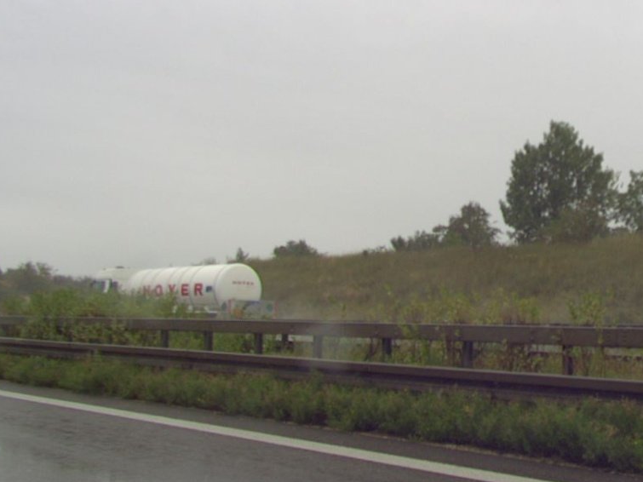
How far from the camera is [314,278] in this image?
59884 mm

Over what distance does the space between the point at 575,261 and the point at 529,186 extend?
19.6 m

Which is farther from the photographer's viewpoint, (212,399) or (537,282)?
(537,282)

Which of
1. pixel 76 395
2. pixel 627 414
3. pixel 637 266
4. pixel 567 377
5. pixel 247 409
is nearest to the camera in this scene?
pixel 627 414

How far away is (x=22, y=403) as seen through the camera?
14008 mm

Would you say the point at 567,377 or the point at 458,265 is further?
the point at 458,265

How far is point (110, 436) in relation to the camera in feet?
46.9

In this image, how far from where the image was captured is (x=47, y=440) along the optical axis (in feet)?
55.9

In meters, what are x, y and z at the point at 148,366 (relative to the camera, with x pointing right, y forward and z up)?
(-2.62, 13.94, -1.92)

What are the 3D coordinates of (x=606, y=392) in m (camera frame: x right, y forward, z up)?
(2.58, 7.37, -1.33)

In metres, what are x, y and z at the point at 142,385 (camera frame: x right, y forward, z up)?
(-2.63, 13.51, -2.13)

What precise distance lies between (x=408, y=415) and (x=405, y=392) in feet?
1.35

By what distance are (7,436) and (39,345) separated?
7.11 metres

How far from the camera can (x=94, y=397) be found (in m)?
14.5

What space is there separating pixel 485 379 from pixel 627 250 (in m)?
36.8

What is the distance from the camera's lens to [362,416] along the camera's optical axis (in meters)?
9.42

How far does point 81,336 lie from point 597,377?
35.7ft

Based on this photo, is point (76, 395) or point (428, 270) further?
point (428, 270)

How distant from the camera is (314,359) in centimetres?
1209

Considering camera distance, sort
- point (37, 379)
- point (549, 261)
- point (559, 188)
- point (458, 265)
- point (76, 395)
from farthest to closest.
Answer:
point (559, 188) > point (458, 265) > point (549, 261) > point (37, 379) > point (76, 395)

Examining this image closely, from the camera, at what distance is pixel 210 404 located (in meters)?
11.9

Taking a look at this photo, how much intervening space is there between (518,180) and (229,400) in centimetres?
5466

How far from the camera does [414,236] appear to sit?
57237 millimetres
